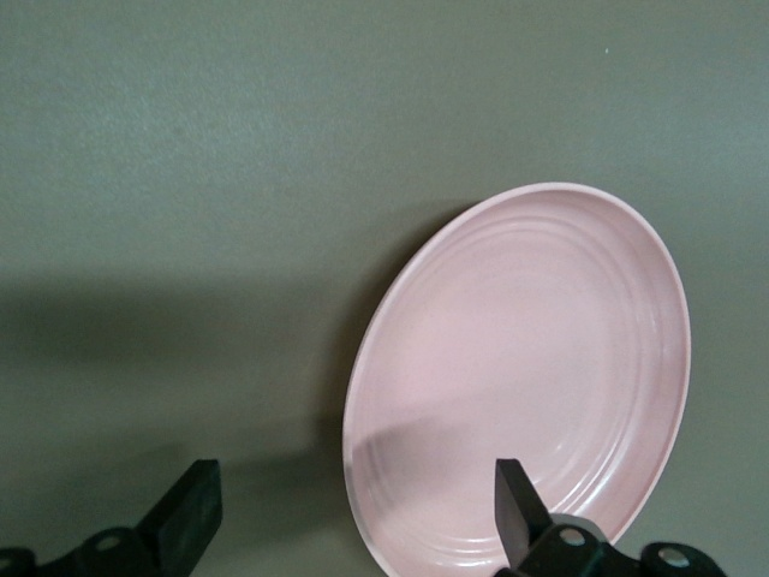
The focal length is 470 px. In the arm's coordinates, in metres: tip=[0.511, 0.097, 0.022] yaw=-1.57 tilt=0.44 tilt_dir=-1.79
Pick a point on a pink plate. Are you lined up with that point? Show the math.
Pink plate: at (526, 339)
Going straight down, the gripper lands at: (352, 460)
Error right in the picture ≈ 0.101 m
Error up in the picture ≈ 0.026 m
Picture right, in the arm's axes = (cos(yaw), sin(yaw)) = (cos(-1.57), sin(-1.57)) = (0.001, -1.000)
Picture up, in the arm's axes = (-sin(yaw), cos(yaw)) = (1.000, 0.001)
Move = error right × picture right + error up × picture up = 0.101 × (0.001, -1.000) + 0.026 × (1.000, 0.001) = (0.026, -0.101) m
Goal = tip + move = (0.511, 0.097) + (0.026, -0.101) = (0.537, -0.004) m
Distance to move = √(0.026² + (-0.101)²) = 0.104 m
Lined up (within 0.02 m)? 0.104 ≥ 0.02, so no
